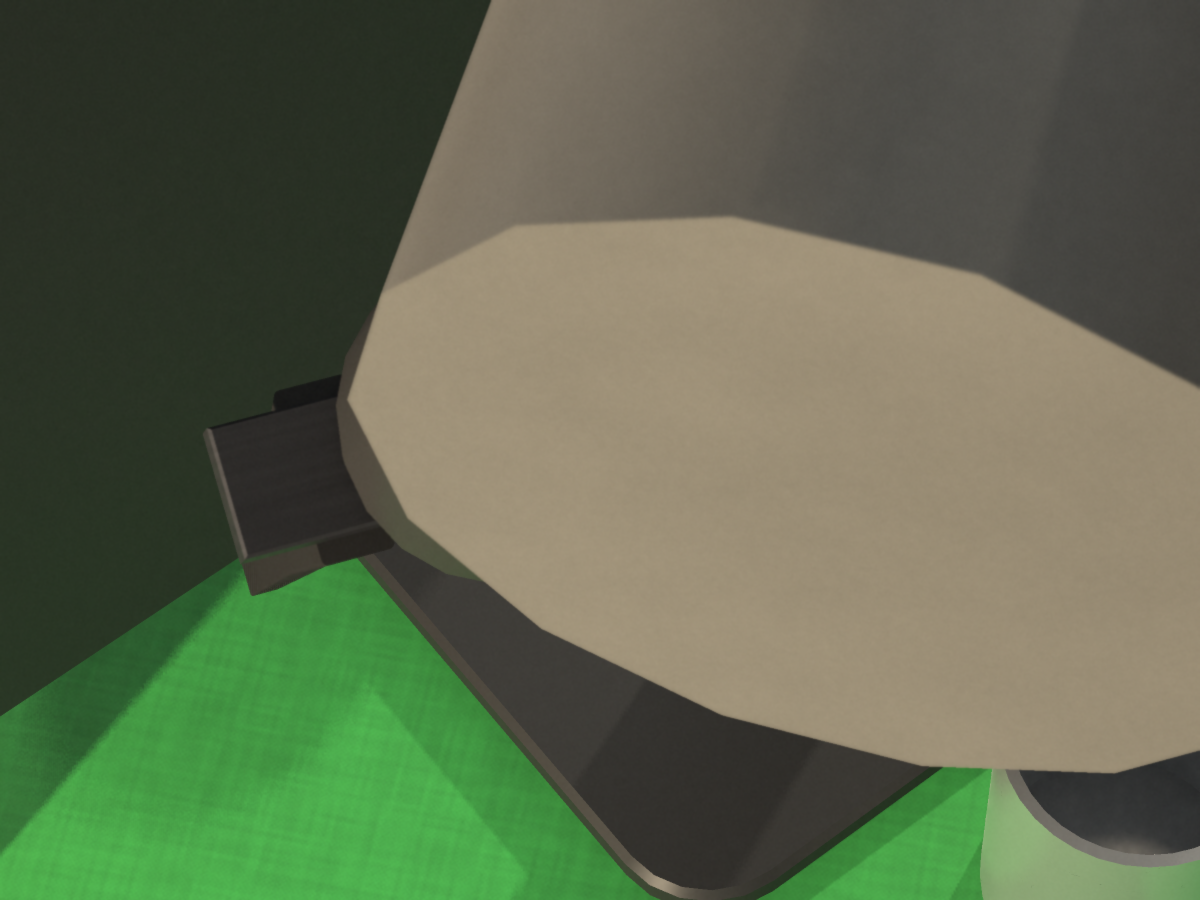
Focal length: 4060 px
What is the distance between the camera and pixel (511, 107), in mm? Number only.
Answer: 401
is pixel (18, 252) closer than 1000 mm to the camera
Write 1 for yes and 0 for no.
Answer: 1
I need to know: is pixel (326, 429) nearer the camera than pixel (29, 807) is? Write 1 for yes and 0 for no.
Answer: 1
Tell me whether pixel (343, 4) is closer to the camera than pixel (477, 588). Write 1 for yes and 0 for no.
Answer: 1
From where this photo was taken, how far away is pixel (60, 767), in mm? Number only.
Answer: 1011
